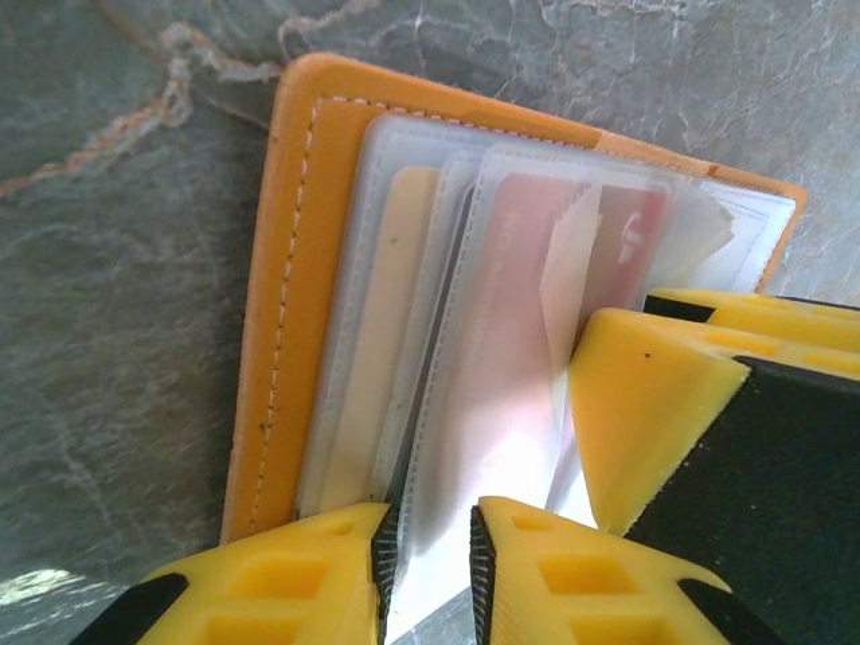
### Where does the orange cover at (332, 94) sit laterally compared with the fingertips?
Left: 0.011 m.

